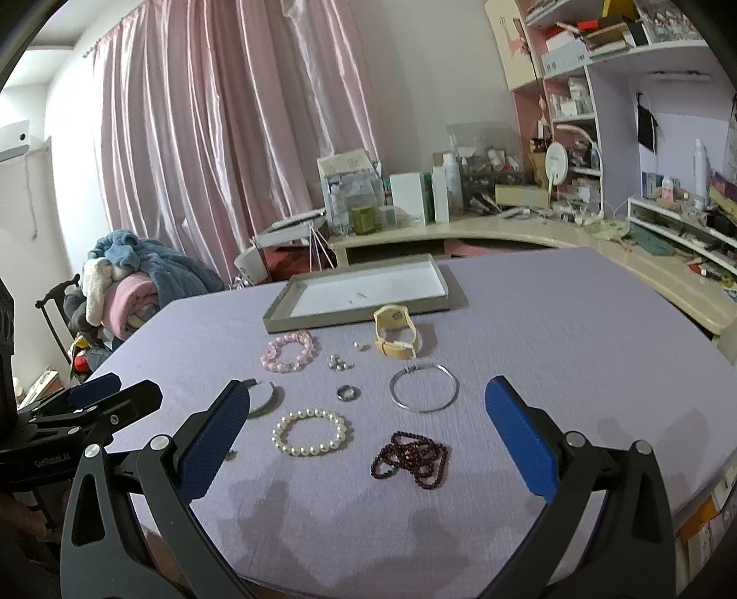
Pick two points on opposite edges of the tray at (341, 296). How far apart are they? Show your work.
Real size ≈ 31.7 cm
Opposite edges: (270, 305), (444, 281)
Apparent size = √((444 − 270)² + (305 − 281)²) = 176 px
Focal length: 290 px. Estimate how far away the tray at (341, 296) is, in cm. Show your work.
Distance = focal length × real size / apparent size = 290 × 31.7 / 176 = 52.2 cm
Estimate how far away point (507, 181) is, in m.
1.029
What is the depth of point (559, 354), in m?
0.276
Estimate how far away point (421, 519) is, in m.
0.161
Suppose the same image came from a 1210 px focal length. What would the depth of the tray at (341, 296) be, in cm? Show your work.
Distance = focal length × real size / apparent size = 1210 × 31.7 / 176 = 217.9 cm
